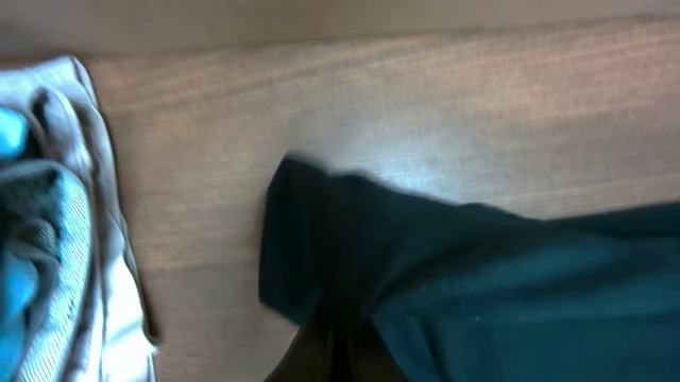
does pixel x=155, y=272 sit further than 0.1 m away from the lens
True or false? True.
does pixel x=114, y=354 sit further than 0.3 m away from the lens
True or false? False.
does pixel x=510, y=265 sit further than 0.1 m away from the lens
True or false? True.
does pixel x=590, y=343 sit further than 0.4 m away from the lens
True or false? False.
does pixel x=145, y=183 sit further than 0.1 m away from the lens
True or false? True.
